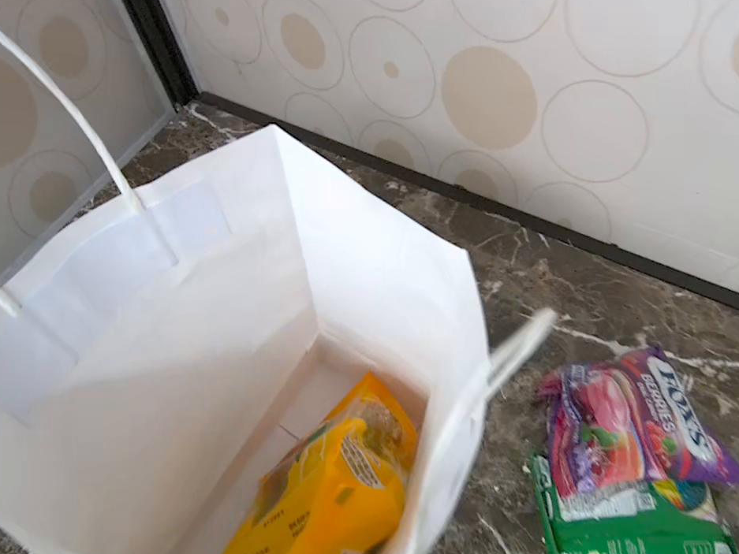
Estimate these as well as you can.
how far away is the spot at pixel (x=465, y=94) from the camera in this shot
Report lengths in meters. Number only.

0.568

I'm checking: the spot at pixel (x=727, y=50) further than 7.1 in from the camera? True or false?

true

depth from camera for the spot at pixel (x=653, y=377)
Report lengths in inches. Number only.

16.9

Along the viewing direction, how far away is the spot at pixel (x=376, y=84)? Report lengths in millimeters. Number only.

626

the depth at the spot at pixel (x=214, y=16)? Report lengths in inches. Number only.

27.3

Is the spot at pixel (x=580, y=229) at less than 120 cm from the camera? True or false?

true

